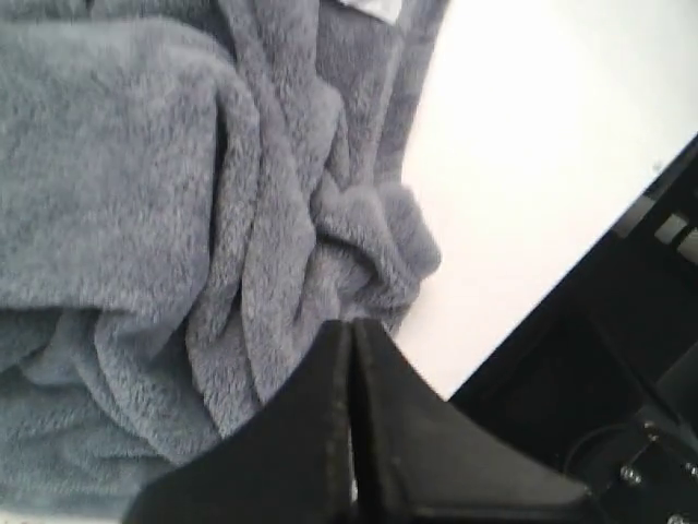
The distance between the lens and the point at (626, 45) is 28.1 centimeters.
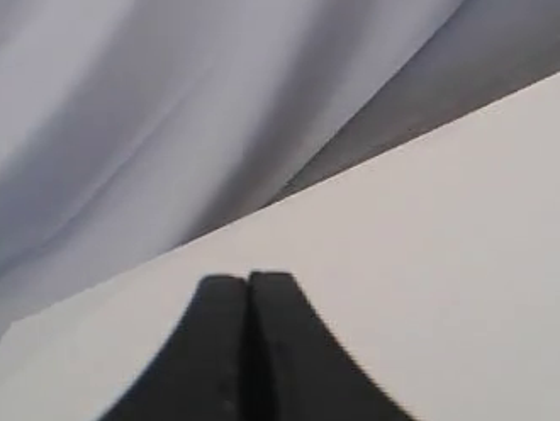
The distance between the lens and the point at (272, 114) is 112.7 centimeters.
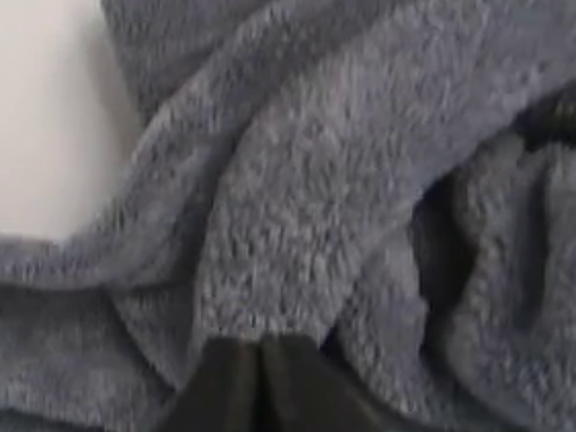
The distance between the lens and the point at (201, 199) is 23.7 centimeters.
